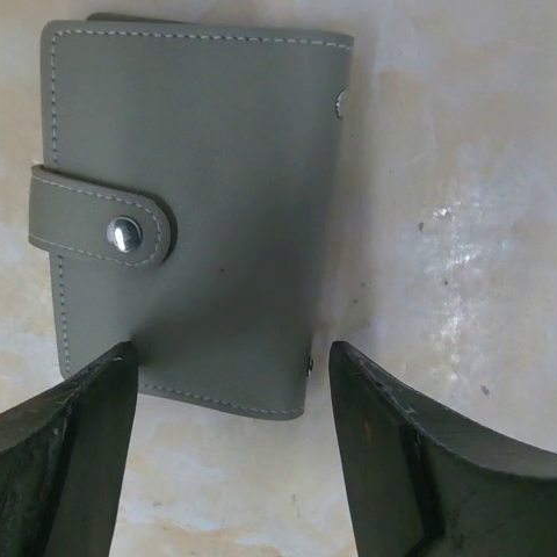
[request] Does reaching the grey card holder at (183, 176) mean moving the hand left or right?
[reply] left
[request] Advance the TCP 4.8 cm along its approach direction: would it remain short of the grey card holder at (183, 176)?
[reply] no
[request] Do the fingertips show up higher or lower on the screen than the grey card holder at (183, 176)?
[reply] lower
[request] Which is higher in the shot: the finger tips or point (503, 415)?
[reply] the finger tips
